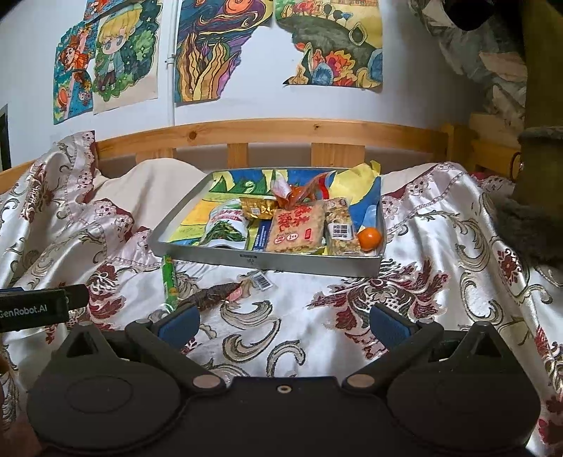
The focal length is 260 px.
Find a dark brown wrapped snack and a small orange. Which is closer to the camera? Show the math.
Dark brown wrapped snack: pixel (214, 296), depth ~ 29.5 cm
Small orange: pixel (369, 238), depth ~ 32.4 cm
Compare the depths: 29.5 < 32.4
Closer to the camera: dark brown wrapped snack
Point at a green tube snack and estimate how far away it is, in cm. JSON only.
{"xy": [169, 281], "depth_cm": 32.4}
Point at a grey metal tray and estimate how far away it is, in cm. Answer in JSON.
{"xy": [302, 262], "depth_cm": 32.1}
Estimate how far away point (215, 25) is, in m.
0.478
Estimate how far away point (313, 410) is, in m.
0.047
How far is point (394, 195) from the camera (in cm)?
41.9
